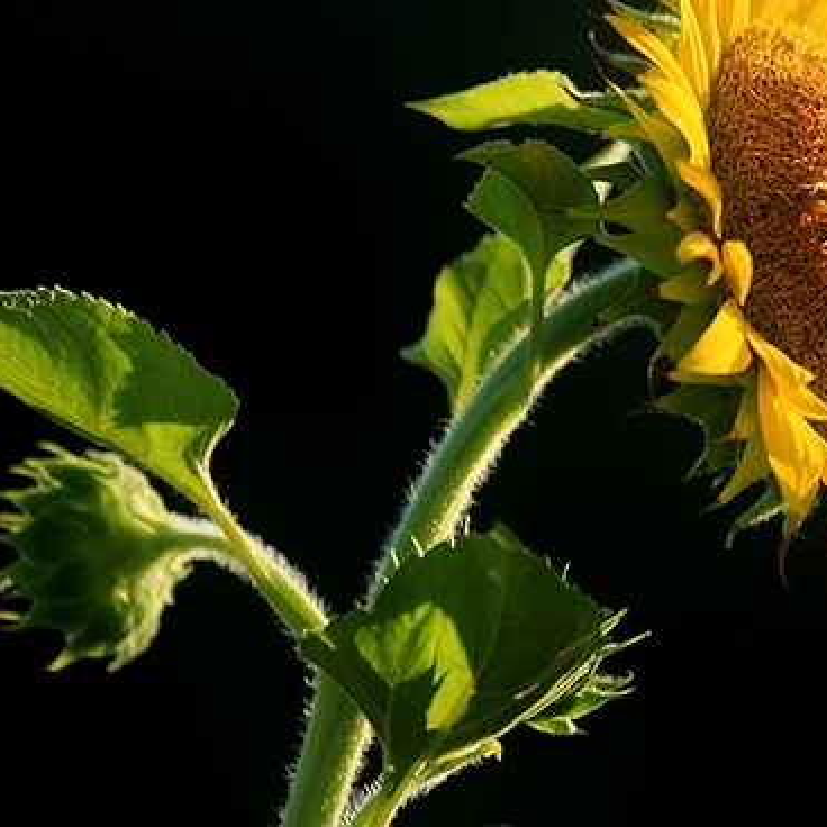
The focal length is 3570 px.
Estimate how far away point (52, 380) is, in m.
0.753
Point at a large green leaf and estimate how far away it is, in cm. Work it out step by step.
Pixel: (466, 652)
Edge pixels: (340, 684), (612, 616)
Size in the image = √((612 − 340)² + (684 − 616)²) = 280 px
True size ≈ 5.5 cm
Depth = focal length × true size / size in the image = 3570 × 5.5 / 280 = 70.1 cm
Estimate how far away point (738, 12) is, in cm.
80.7
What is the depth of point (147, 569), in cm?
81.0
